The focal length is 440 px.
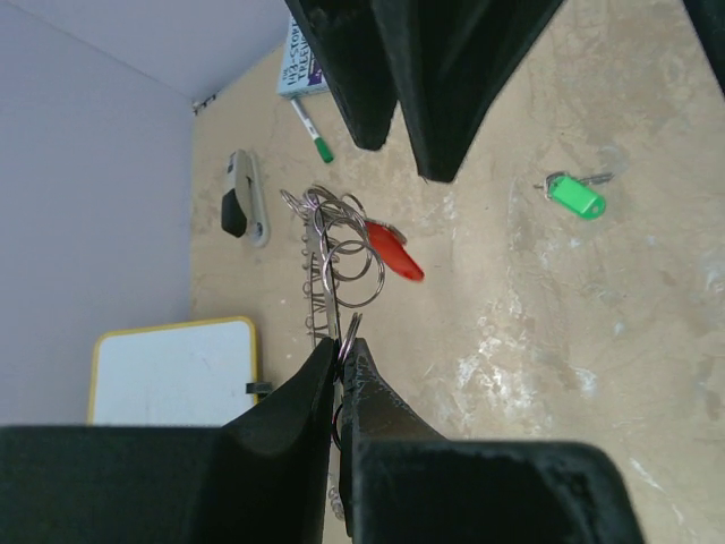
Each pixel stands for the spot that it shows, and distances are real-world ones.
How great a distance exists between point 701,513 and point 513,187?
27.9cm

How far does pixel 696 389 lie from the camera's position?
0.980 ft

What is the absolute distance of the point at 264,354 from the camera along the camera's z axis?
57.6cm

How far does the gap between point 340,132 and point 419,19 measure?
47.1 cm

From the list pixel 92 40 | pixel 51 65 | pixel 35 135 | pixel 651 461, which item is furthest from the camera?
pixel 92 40

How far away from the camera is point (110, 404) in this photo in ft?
1.780

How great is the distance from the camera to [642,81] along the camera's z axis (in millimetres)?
355

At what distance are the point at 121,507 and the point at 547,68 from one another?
0.469m

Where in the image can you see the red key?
(393,252)

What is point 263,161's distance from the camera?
0.656 meters

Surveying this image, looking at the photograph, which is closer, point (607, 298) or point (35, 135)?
point (607, 298)

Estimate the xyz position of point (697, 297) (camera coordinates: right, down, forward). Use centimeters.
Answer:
(23.2, 1.5, 30.8)

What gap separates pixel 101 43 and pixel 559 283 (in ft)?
2.593

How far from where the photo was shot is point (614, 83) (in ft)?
1.208

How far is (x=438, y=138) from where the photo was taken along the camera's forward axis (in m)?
0.135

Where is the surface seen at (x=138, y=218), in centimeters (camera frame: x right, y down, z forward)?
(-36.5, -9.2, 69.6)

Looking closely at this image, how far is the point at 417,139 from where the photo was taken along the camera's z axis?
0.437 ft

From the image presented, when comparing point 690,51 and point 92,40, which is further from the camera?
point 92,40
